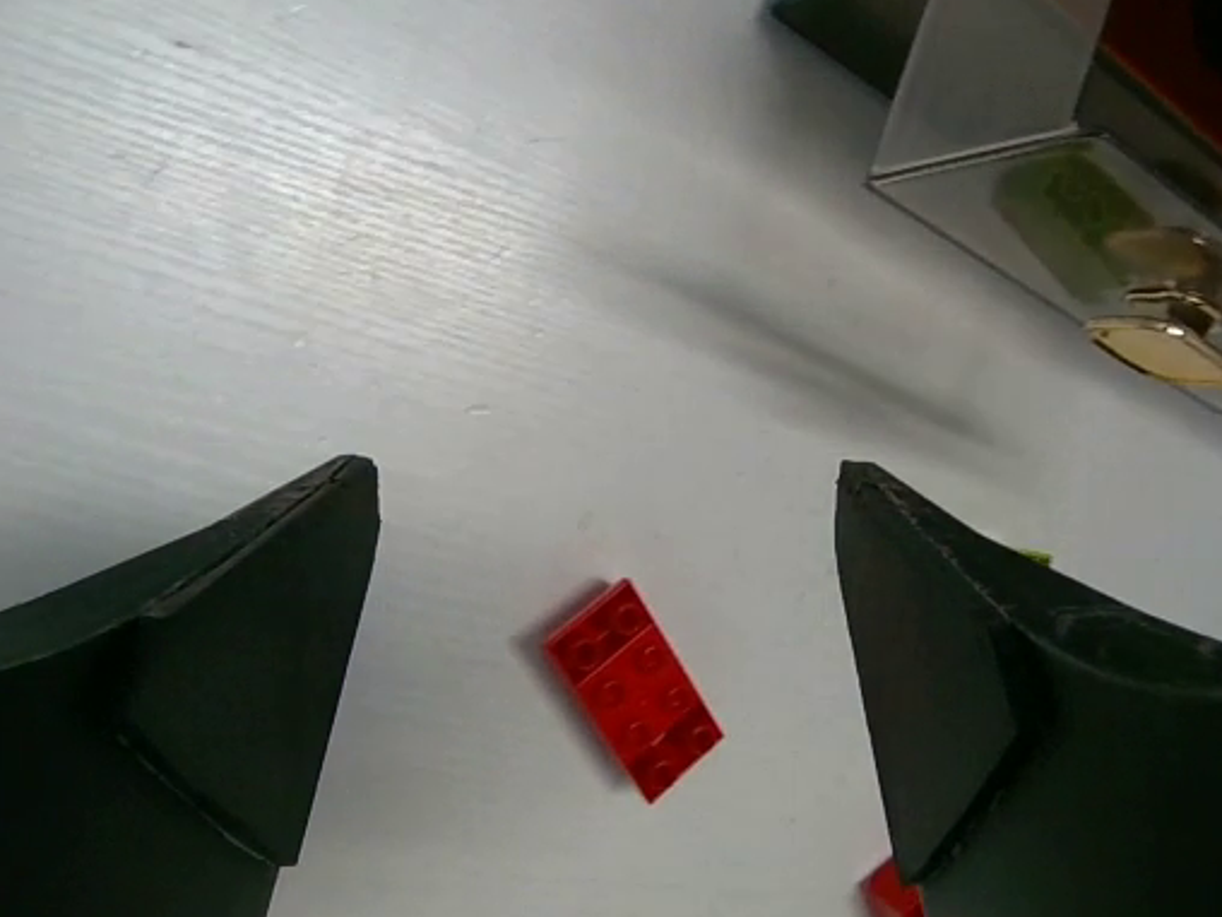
Across, is the red brick at pixel <636, 687> bigger than 2.1 centimeters? Write 1 for yes and 0 for no.
1
what depth is the red brick at pixel <636, 687> at
Report lengths in centimeters.
Around 28.2 centimeters
